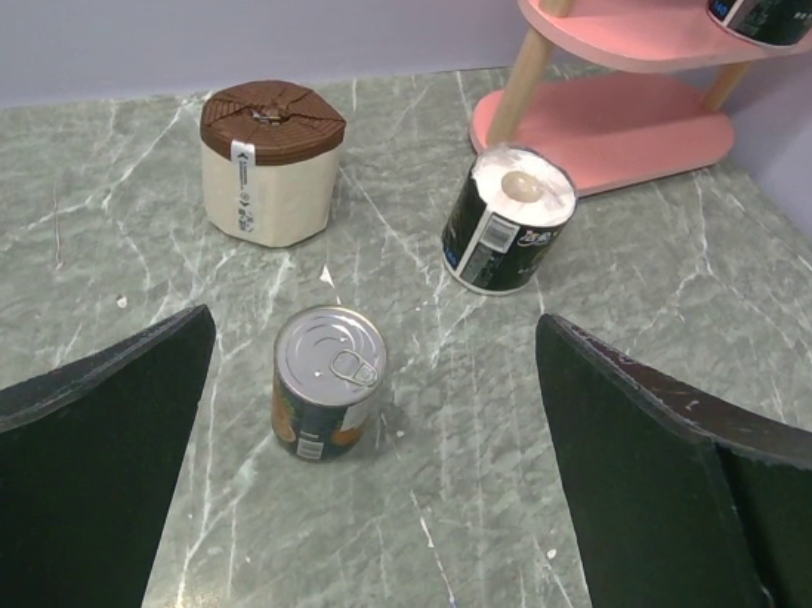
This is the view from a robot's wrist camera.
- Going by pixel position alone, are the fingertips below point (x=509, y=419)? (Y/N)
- N
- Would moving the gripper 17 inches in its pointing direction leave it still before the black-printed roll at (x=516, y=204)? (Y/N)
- N
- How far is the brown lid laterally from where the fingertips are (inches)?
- left by 3.7 inches
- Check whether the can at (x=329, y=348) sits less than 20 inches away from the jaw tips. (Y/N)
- Y
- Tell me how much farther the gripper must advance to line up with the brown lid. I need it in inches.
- 12.7 inches
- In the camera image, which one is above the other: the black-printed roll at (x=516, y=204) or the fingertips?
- the black-printed roll at (x=516, y=204)
